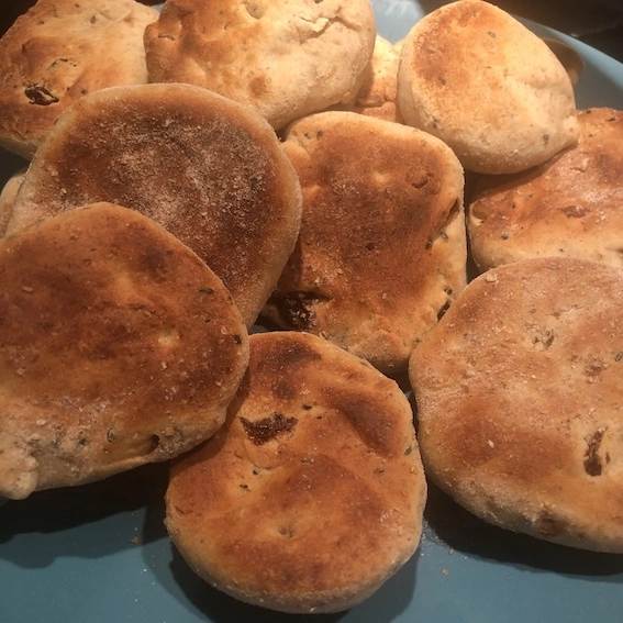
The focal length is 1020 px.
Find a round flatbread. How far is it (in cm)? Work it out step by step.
Location: (177, 177)
Edges: (52, 131), (298, 225)
Size in the image = sqrt((298 - 52)^2 + (225 - 131)^2) = 263 px
Actual size ≈ 6.9 cm
Distance = focal length * actual size / size in the image = 1020 * 6.9 / 263 = 26.8 cm
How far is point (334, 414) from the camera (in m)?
0.256
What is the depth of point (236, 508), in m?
0.246
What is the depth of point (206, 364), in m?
0.249
